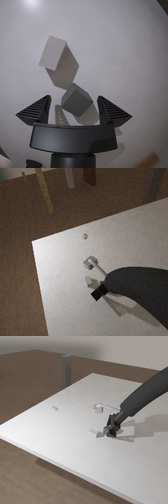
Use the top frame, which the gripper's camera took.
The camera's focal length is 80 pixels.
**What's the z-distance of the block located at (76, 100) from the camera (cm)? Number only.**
10.5

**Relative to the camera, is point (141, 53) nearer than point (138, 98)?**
Yes.

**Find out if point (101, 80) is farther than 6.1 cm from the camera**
Yes.

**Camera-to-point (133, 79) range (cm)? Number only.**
15.6

